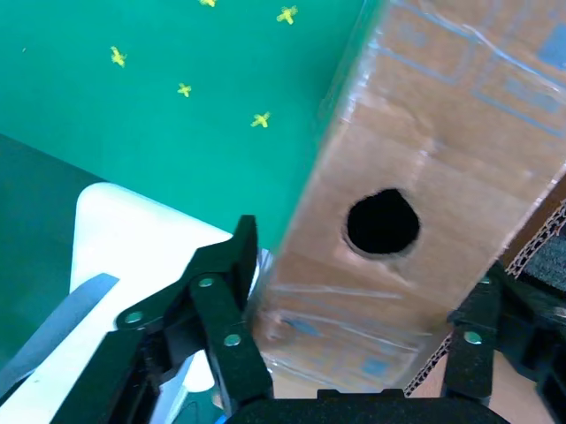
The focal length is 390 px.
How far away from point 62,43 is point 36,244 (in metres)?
0.25

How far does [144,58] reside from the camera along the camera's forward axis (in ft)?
1.06

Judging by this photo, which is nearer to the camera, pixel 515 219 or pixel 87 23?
pixel 515 219

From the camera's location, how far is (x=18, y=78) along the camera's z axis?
35.9 cm

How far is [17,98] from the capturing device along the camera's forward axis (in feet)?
1.21

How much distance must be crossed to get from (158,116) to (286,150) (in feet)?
0.38

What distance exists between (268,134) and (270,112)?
0.02 metres

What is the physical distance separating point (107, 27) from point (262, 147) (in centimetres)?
15.2

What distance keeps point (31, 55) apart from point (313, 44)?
0.24 m

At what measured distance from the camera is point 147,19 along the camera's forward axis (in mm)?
306

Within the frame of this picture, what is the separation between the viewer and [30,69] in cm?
35.1

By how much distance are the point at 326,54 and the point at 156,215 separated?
0.23m

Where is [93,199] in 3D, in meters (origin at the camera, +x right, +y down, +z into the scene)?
(-0.194, -0.013, 0.412)

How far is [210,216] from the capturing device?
0.39m

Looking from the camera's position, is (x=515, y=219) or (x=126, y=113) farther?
(x=126, y=113)

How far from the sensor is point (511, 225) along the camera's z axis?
8.7 centimetres

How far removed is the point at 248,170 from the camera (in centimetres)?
35.3

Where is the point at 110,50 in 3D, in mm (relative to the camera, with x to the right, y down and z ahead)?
(-140, -131, 326)

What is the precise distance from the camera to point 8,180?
433mm

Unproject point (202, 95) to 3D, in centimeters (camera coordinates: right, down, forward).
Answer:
(-6.6, -9.7, 32.7)
